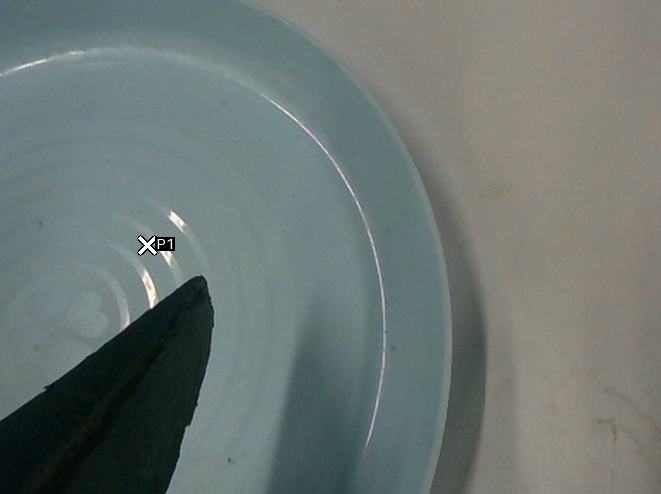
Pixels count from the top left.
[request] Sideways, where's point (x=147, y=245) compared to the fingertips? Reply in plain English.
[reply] 2.7 inches to the left to line up with point (x=147, y=245).
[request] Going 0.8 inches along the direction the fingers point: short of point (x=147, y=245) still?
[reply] Yes.
